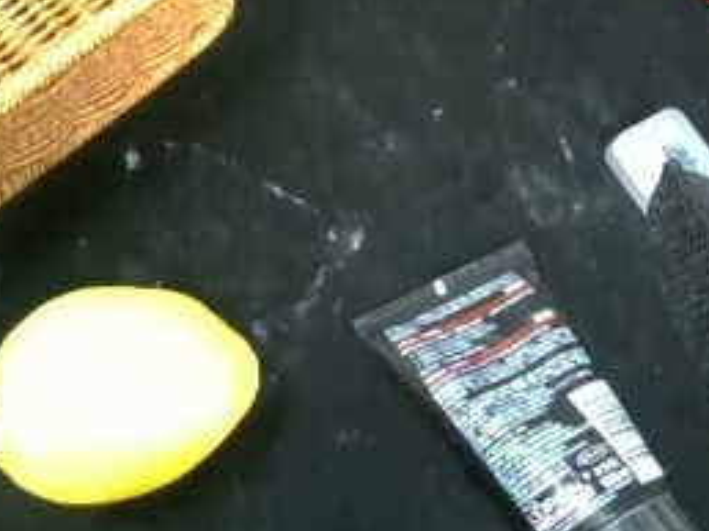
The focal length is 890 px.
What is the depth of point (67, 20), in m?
0.350
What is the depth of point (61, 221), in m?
0.328
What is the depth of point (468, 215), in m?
0.351
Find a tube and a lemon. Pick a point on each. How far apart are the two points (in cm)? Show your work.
Tube: pixel (542, 430), depth ≈ 29.2 cm
Lemon: pixel (114, 392), depth ≈ 25.7 cm
Gap in the image plane ≈ 13.7 cm
Depth gap = 29.2 − 25.7 = 3.5 cm
Total distance = √(gap in the image plane² + depth gap²) = √(13.7² + 3.5²) = 14.1 cm
